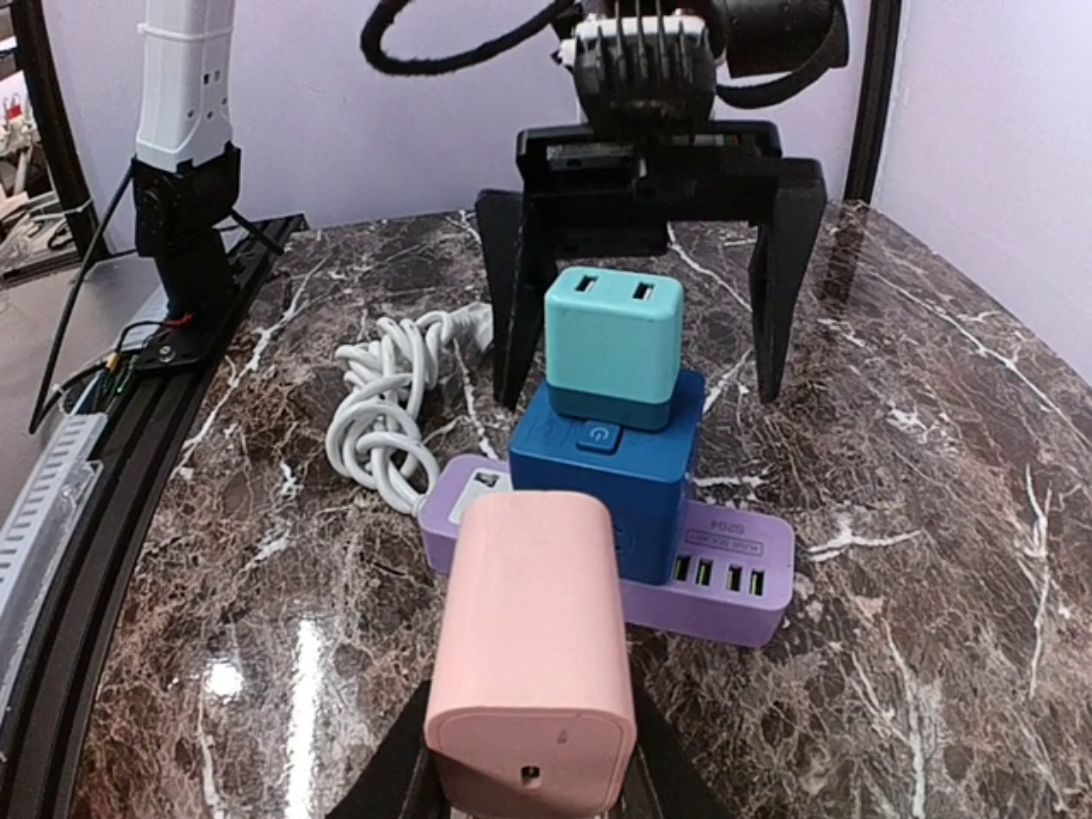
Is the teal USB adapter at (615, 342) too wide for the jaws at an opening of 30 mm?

yes

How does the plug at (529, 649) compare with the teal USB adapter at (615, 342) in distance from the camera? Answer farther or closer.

closer

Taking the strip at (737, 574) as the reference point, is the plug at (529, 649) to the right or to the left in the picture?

left

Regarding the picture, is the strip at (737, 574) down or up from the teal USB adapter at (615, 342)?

down

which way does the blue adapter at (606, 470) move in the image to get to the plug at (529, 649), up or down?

down

